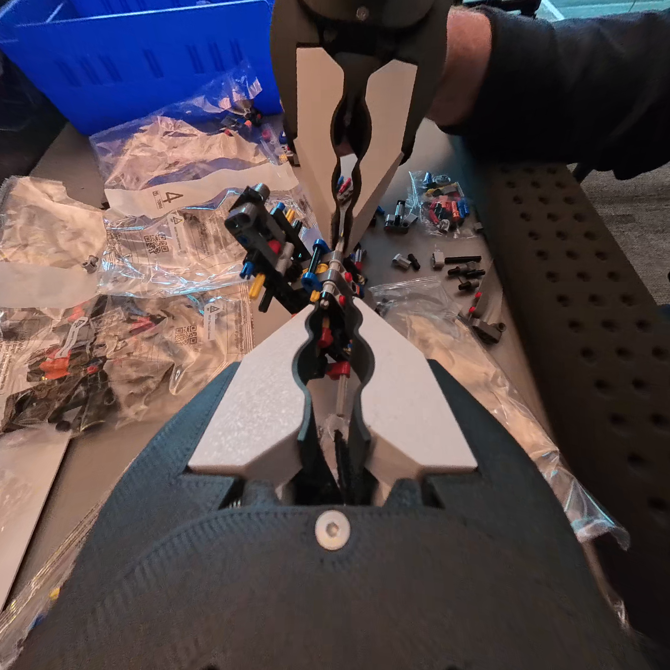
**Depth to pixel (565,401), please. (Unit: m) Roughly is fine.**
0.18 meters from the camera.

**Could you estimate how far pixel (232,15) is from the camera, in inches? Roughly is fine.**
Approximately 11 inches.

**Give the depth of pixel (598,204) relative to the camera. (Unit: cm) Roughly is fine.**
Roughly 127 centimeters.

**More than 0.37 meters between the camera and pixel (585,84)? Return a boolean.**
False

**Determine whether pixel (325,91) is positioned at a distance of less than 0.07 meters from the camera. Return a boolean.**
False

